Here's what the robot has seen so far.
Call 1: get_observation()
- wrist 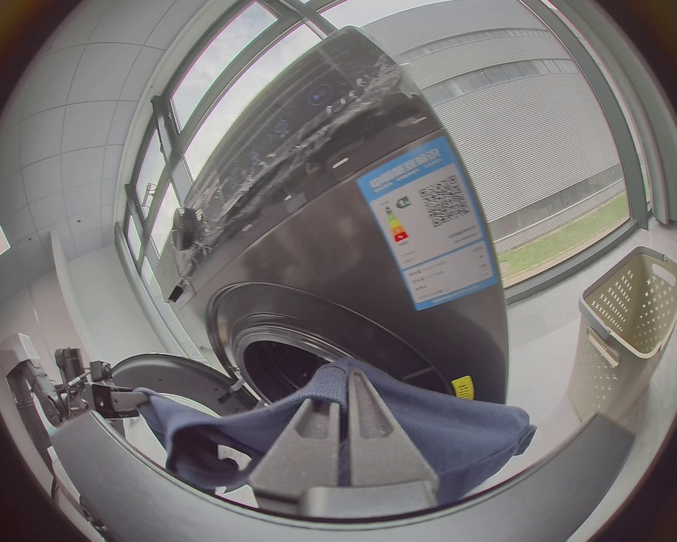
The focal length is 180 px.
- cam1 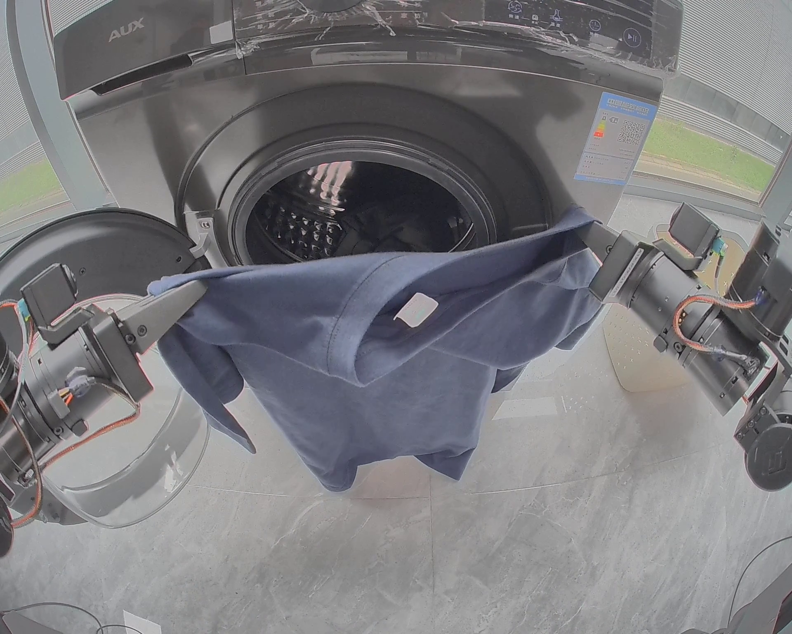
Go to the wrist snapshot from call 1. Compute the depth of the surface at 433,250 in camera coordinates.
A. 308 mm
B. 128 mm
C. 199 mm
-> B
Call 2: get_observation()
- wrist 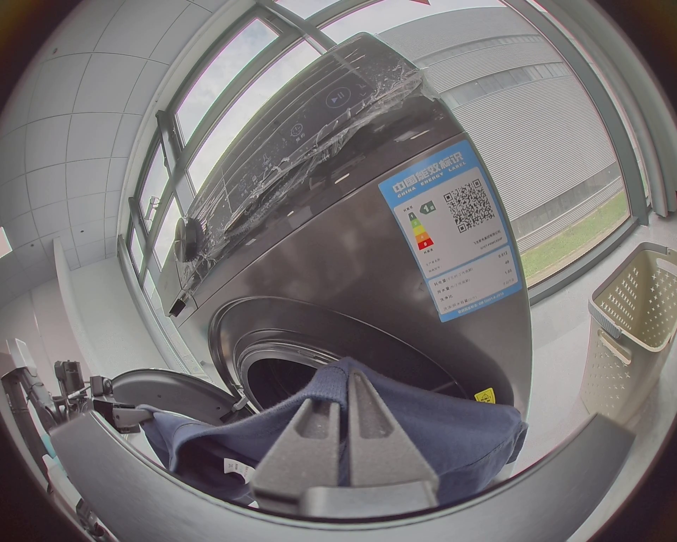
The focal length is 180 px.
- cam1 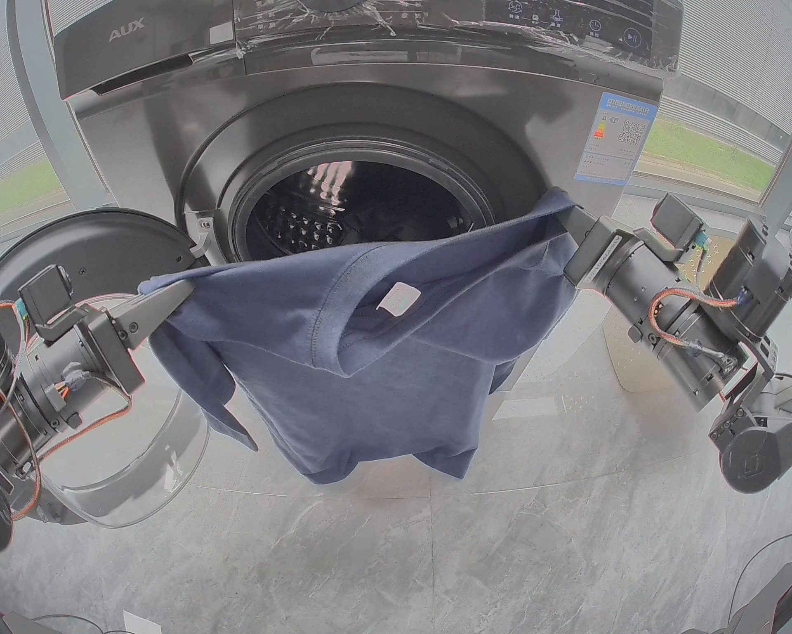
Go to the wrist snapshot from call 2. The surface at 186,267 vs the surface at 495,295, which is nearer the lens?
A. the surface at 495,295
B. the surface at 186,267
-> A
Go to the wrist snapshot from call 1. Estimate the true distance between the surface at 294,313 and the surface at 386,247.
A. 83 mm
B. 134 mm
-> B
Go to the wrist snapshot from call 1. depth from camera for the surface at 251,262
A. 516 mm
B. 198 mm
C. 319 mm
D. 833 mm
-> B
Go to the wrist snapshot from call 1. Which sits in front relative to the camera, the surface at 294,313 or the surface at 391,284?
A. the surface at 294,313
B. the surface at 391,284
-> B
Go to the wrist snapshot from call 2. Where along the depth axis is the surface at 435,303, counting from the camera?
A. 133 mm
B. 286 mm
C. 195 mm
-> A
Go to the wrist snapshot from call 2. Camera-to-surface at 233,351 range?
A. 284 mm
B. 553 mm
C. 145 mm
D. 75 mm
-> A
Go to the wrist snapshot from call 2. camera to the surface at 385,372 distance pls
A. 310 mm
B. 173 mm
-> B
